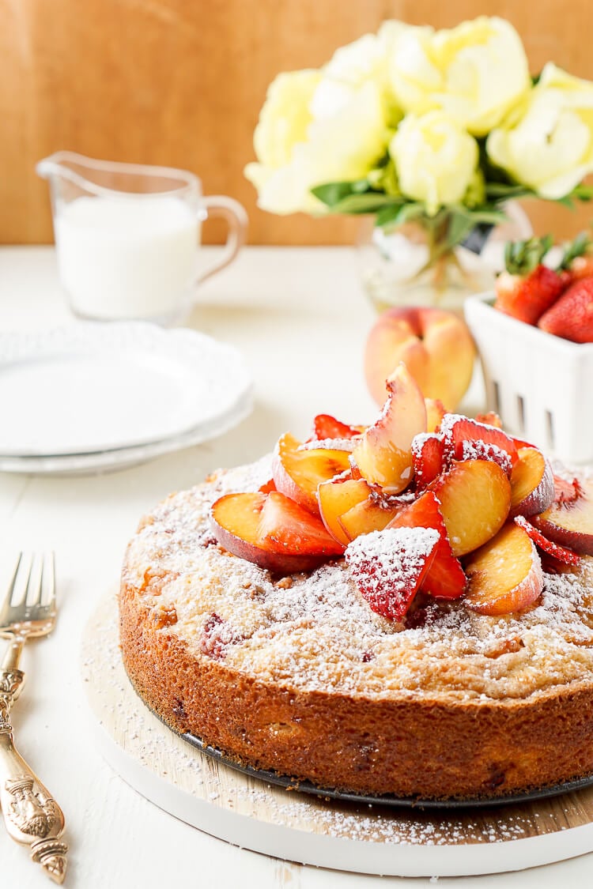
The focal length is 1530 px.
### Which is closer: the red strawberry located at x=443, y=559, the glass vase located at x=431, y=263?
the red strawberry

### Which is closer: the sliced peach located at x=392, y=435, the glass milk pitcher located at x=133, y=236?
the sliced peach

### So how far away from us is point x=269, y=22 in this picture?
about 126.6 cm

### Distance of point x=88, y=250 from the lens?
about 103.6 cm

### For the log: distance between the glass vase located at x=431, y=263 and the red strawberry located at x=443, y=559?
about 43.5 cm

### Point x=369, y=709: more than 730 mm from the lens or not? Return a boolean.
false

